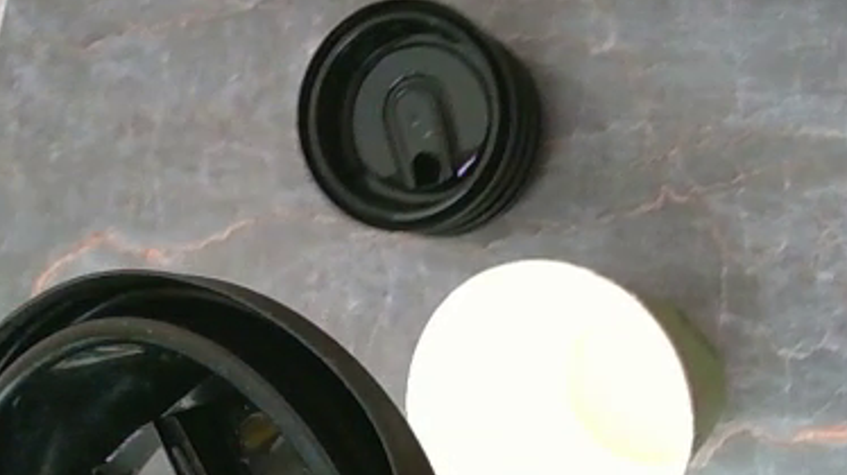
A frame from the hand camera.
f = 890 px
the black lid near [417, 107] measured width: 10 centimeters
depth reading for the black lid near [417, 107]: 35 centimeters
